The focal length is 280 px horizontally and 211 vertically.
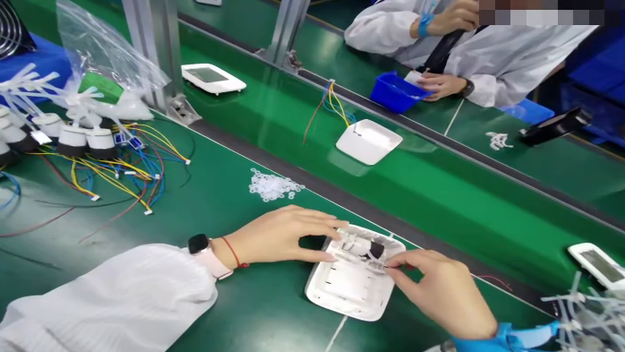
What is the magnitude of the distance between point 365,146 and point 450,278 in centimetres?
33.8

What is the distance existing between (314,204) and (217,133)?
22.6 cm

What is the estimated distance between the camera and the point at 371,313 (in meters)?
0.304

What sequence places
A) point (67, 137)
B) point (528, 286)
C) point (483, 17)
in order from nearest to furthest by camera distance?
1. point (67, 137)
2. point (528, 286)
3. point (483, 17)

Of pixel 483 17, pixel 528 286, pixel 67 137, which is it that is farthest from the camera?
pixel 483 17

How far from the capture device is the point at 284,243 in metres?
0.286

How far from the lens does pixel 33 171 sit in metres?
0.324

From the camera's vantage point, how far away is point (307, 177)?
43.9cm

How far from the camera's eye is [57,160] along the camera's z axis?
342mm

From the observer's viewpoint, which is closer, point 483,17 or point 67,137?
point 67,137

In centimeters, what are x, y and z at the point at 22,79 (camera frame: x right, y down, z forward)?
(-31.3, -13.7, 29.6)

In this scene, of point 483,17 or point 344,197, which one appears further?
point 483,17

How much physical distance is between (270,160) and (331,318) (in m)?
0.302

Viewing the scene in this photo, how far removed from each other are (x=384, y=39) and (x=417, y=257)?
29.57 inches

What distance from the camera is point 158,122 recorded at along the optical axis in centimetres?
44.0

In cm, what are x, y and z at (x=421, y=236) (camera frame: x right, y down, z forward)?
(16.9, 12.7, 43.8)

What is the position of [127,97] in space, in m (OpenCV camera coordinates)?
(-0.263, -0.145, 0.395)

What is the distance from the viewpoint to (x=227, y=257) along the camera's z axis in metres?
0.262

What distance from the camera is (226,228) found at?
346 mm

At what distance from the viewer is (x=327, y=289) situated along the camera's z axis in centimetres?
31.6

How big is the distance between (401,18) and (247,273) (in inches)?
32.37

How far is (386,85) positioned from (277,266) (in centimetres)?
53.4

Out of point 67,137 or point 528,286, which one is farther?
point 528,286
